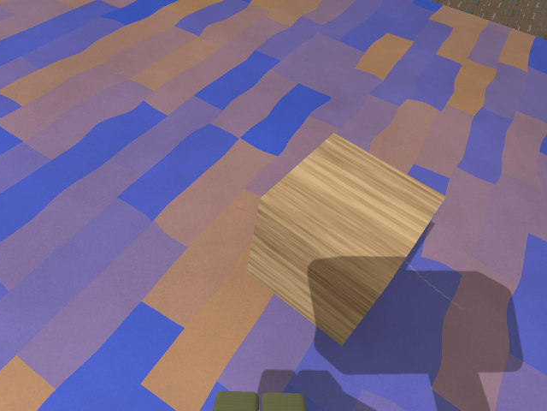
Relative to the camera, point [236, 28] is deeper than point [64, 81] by 63 millimeters.
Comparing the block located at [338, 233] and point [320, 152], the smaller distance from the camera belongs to the block located at [338, 233].
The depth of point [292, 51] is 266 millimeters.
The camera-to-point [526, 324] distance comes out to 159 millimeters.
